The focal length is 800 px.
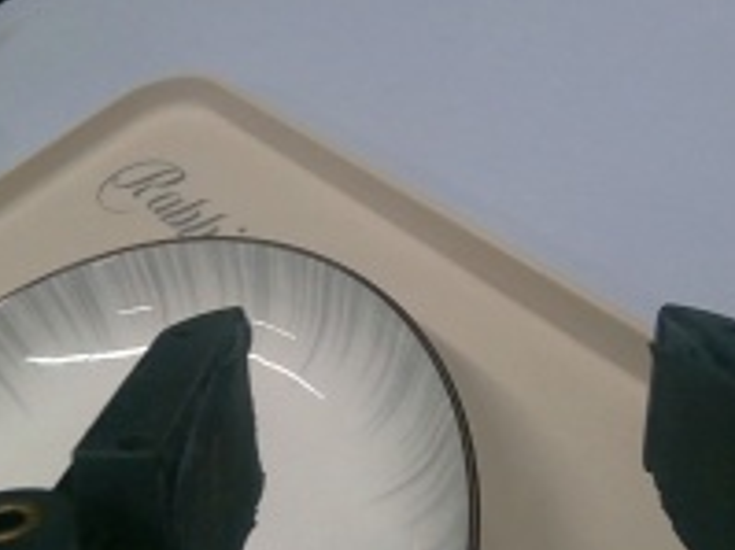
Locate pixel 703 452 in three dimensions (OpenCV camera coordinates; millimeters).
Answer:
(37, 19, 85)

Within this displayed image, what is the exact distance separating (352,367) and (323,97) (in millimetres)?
142

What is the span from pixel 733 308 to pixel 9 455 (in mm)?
209

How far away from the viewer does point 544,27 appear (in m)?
0.315

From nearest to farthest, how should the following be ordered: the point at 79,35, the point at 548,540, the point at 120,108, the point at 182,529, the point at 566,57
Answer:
the point at 182,529, the point at 548,540, the point at 566,57, the point at 120,108, the point at 79,35

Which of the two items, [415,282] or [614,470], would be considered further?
[415,282]

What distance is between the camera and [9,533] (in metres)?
0.066

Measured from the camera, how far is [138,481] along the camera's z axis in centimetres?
6.9

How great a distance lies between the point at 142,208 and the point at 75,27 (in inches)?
6.81

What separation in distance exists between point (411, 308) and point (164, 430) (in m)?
0.164

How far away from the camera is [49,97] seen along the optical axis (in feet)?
1.254

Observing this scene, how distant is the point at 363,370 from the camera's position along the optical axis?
0.707ft

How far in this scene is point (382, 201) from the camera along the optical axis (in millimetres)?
259

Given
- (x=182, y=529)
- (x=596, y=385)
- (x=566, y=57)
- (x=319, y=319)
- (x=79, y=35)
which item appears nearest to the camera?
(x=182, y=529)

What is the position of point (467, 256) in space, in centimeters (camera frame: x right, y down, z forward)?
(2.9, -0.5, 23.5)

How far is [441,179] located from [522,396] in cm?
9.4

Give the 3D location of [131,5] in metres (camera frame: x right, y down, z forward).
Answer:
(-0.122, -0.139, 0.424)

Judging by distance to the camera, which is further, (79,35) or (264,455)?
(79,35)

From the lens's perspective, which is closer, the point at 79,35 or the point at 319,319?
the point at 319,319

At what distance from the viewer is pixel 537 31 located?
31.4cm

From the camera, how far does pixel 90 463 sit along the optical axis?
0.070m

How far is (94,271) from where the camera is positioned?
0.768 ft

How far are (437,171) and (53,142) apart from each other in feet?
0.529
